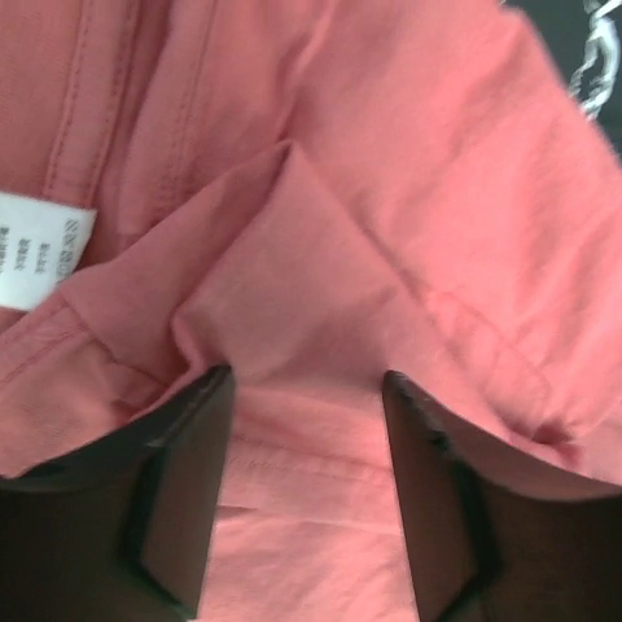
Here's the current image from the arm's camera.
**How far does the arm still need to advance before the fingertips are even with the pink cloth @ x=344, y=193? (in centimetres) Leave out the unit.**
3.8

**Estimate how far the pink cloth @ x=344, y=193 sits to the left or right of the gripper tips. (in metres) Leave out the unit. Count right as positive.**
0.011

